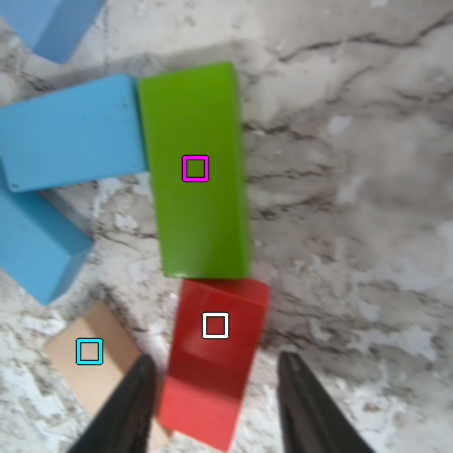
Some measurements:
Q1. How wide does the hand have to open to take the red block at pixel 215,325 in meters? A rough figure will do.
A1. 0.03 m

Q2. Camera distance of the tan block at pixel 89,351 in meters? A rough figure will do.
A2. 0.11 m

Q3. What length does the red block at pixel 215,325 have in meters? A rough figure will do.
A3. 0.06 m

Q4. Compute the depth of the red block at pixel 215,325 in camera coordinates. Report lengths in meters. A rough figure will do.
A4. 0.09 m

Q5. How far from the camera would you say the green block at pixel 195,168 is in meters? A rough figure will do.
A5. 0.08 m

